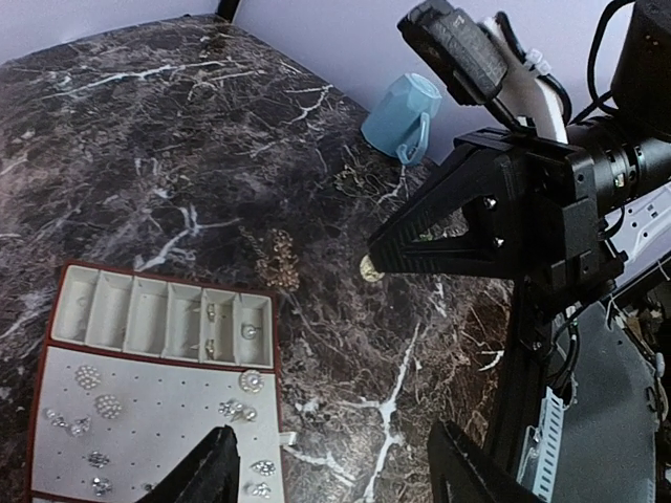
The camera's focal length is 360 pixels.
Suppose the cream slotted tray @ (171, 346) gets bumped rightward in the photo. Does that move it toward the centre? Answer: yes
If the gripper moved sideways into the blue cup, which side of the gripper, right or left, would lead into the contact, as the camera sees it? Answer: right
